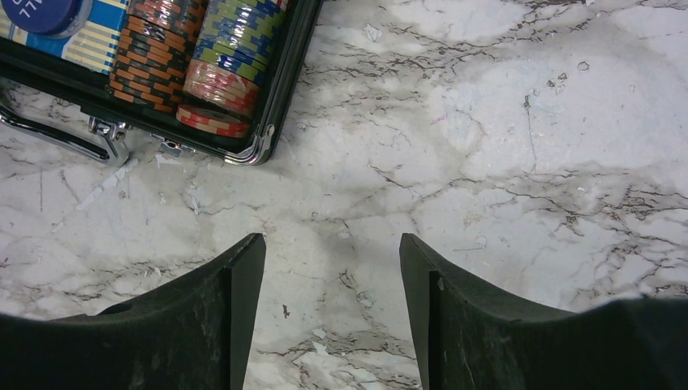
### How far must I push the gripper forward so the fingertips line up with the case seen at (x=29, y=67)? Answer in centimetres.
10.1 centimetres

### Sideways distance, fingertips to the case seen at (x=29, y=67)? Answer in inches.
Left 6.8 inches

